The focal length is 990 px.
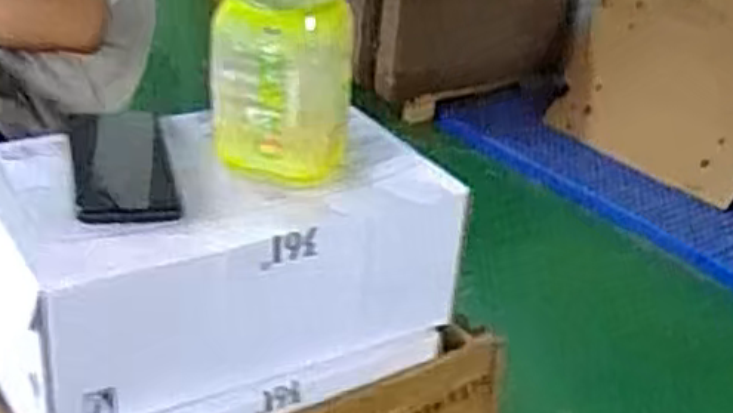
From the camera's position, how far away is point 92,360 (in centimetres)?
64.6

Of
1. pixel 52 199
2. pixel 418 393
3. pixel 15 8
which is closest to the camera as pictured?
pixel 52 199

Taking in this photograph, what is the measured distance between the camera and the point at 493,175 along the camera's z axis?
260.6 cm

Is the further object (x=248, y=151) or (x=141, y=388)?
(x=248, y=151)

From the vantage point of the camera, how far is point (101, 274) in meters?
0.633

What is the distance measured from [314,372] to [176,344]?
116 mm

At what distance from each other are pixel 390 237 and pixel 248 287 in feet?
0.402

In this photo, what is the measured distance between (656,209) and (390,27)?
2.677 feet

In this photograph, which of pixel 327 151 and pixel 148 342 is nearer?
pixel 148 342

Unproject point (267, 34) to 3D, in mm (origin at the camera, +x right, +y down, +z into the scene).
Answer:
(-71, -123, 707)

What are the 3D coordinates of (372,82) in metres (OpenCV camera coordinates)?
(0.014, -0.326, 2.601)

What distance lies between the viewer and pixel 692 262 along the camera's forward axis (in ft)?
7.832

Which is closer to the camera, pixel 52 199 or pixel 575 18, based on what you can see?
pixel 52 199

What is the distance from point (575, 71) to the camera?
278.4 centimetres

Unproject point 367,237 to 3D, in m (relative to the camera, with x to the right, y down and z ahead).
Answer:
(0.001, 0.023, 0.736)

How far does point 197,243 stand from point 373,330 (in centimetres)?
16.5

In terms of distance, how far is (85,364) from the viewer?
645 millimetres

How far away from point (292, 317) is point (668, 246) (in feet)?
6.249

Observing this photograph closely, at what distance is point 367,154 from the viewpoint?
79.5cm

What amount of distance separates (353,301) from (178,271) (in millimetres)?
150

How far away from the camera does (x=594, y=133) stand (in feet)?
9.259

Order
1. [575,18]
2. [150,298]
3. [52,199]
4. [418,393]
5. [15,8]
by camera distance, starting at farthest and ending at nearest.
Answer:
[575,18] → [15,8] → [418,393] → [52,199] → [150,298]

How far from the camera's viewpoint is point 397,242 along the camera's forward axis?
75.2cm
